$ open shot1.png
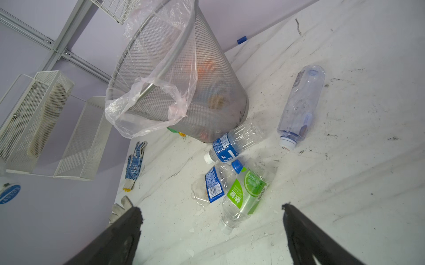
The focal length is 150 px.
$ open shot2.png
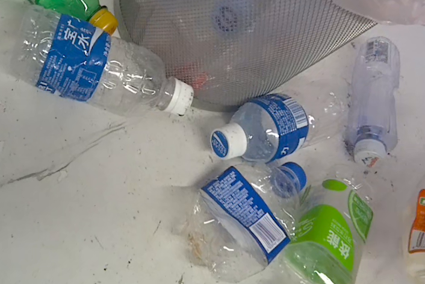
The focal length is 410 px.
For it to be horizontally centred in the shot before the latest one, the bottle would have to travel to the left.
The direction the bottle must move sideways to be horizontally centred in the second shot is right.
